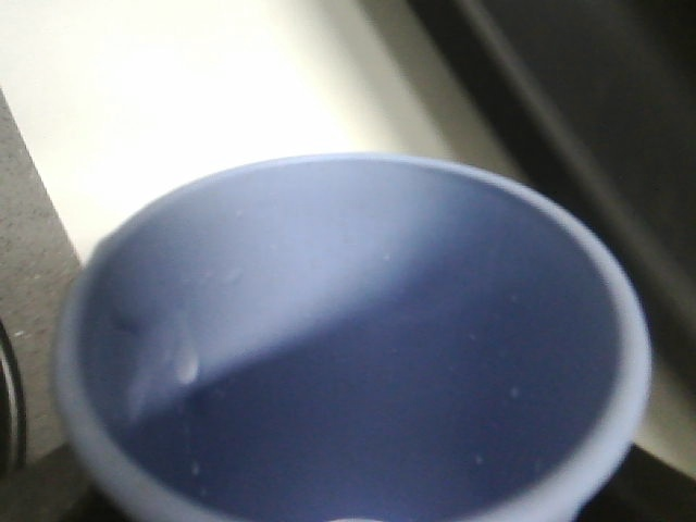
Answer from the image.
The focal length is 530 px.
What's the length of the vector from the pale cup located at (348,348) to the surface at (630,504)? Round it.

~7 cm

How much distance separates the camera from the pale cup located at (348,348)? Round it.

Somewhere near 13 cm.

Which is the far one, the surface at (393,135) or the surface at (122,414)?

The surface at (393,135) is the more distant one.

If I drew a straight line from the surface at (426,438) to the surface at (122,414), how long would it be? Round it.

Straight line: 7 cm.

distance from camera to the surface at (426,438)? Round it.

That's 13 cm.

